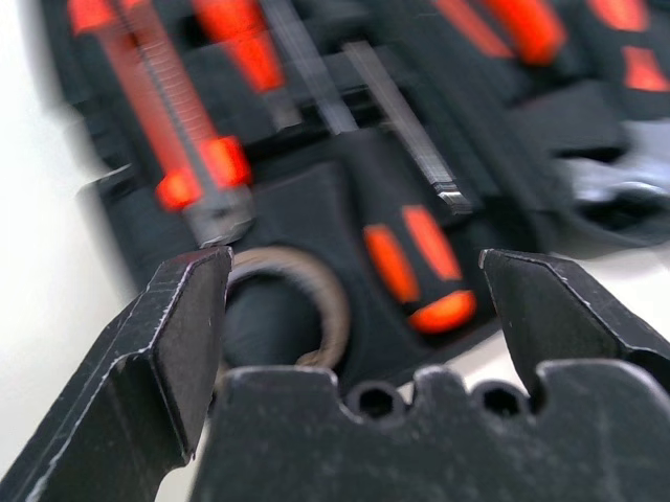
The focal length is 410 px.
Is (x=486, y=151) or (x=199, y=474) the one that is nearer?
(x=199, y=474)

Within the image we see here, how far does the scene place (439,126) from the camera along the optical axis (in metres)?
0.179

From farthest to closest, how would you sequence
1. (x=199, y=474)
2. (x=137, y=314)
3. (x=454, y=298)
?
1. (x=454, y=298)
2. (x=137, y=314)
3. (x=199, y=474)

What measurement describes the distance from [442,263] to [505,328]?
57mm

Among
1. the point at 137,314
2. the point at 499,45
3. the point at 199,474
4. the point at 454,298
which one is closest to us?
the point at 199,474

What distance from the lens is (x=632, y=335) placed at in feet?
0.201

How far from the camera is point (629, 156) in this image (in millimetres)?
181

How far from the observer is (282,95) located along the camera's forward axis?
0.580 ft

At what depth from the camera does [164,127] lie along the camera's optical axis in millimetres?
160

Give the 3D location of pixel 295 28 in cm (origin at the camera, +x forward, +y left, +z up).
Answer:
(18.6, 1.6, 9.7)

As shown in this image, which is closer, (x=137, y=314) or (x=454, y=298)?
(x=137, y=314)

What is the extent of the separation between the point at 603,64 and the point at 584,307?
189mm

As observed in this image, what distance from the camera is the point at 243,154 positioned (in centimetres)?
16.4

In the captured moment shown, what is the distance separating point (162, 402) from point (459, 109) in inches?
6.53

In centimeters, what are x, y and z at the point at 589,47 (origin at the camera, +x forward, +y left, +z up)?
(20.1, -12.5, 9.5)

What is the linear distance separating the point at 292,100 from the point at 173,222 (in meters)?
0.071

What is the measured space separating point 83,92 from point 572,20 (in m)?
0.222

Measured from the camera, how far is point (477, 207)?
16.9cm

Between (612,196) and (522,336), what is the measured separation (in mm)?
121

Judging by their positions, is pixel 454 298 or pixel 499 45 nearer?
pixel 454 298

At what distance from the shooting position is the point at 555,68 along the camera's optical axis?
0.193 metres

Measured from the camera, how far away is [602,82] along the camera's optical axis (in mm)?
195

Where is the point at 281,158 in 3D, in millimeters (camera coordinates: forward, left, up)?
(171, 20, 36)
